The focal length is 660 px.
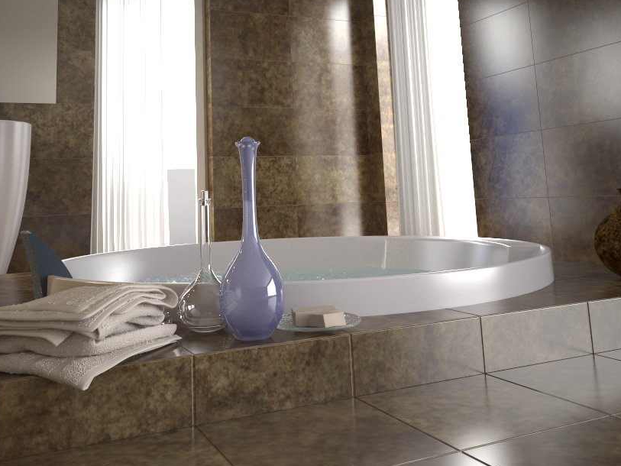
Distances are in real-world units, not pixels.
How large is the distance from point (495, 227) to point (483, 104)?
2.37ft

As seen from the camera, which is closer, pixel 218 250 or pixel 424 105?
pixel 218 250

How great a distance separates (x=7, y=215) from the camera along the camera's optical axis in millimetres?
3707

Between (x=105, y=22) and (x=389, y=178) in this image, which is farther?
(x=389, y=178)

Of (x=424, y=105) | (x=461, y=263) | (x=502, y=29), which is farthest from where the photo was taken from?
(x=424, y=105)

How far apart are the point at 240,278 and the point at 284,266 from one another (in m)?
1.89

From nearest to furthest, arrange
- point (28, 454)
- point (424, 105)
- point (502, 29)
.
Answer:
point (28, 454), point (502, 29), point (424, 105)

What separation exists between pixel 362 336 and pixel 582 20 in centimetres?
251

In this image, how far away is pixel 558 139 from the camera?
3.46 metres

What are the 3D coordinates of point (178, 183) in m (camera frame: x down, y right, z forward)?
(-0.52, -1.42, 7.12)

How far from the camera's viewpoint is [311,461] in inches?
44.1

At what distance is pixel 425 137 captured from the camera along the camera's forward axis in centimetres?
443

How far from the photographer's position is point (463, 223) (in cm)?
500

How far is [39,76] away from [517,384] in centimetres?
360

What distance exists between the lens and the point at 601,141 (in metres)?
3.22

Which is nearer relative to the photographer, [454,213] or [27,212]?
[27,212]

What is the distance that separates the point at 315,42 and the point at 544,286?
11.1 ft

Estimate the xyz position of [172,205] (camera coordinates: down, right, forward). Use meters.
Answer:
(-0.29, -1.47, 7.10)

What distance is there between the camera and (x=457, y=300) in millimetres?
1716

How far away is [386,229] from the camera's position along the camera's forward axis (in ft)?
16.5

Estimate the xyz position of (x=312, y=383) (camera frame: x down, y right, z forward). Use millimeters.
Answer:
(289, 3, 1407)

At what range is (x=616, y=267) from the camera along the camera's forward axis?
2078mm

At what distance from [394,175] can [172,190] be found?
9.70 feet
